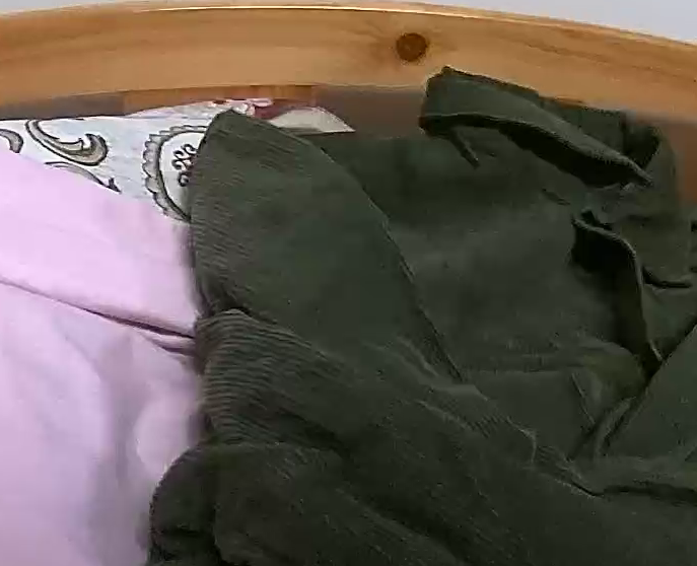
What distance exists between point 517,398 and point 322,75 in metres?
0.252

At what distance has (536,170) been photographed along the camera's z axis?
45.6 cm

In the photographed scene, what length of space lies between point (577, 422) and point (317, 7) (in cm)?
29.6

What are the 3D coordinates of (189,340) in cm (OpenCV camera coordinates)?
(-6.3, 2.2, 30.1)

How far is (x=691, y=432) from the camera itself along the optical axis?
0.330m

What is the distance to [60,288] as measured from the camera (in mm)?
272

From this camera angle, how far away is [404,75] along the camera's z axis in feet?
1.617

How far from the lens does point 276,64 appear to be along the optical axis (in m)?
0.470

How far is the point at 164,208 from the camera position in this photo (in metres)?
0.370

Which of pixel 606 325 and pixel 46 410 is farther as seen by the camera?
pixel 606 325

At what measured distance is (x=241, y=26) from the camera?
1.494 feet

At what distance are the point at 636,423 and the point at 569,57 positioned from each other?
0.289 metres

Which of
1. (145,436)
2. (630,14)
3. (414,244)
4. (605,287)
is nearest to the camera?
(145,436)

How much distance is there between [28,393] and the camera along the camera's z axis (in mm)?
228

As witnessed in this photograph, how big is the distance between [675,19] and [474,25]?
0.748 feet

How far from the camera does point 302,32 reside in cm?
46.6

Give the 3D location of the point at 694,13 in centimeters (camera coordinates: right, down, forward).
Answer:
(29.7, -24.7, 59.3)

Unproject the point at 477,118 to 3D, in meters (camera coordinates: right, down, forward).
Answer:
(0.078, -0.103, 0.460)

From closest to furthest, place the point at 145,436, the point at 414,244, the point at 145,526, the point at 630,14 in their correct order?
the point at 145,526, the point at 145,436, the point at 414,244, the point at 630,14

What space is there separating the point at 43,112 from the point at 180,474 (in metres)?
0.311

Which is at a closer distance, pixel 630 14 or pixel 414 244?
pixel 414 244

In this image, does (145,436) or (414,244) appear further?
(414,244)

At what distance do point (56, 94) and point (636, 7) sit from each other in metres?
0.451
